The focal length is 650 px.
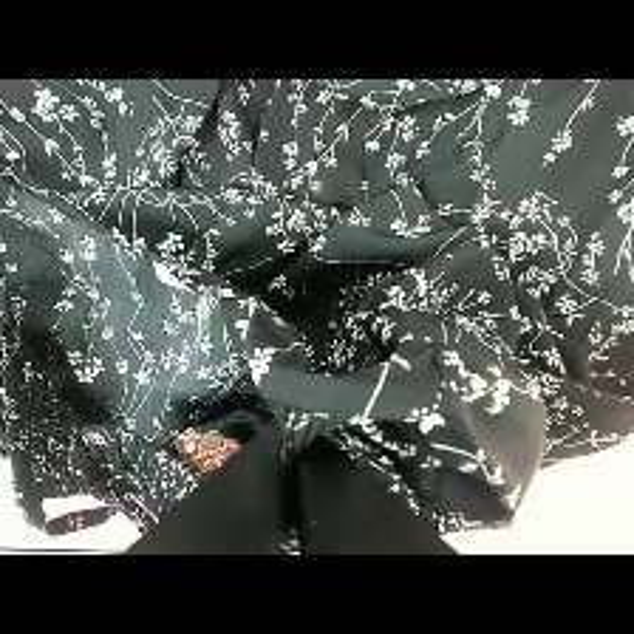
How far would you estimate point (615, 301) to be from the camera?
0.920 feet

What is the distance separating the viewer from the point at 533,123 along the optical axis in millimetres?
286

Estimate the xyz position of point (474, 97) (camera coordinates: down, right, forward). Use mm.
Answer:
(-113, 88, 288)

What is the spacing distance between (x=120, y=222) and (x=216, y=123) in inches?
2.54

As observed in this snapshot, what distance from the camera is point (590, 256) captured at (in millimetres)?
281

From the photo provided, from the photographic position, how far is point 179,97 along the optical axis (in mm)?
298

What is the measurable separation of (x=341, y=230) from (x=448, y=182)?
2.11 inches

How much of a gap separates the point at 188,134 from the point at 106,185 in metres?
0.046

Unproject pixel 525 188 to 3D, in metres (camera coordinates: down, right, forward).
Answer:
(-0.073, 0.111, 0.289)

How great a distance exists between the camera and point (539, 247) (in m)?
0.293

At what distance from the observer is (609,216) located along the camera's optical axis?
28.0cm

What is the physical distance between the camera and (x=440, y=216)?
29.1 centimetres

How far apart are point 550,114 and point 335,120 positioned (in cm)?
9.4

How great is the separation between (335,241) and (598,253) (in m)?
0.113

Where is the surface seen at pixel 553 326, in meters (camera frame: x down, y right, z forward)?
(-0.011, 0.121, 0.284)

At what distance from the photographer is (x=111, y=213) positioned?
29.8 cm

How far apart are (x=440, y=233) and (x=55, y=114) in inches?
7.29

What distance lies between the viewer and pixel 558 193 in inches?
11.34
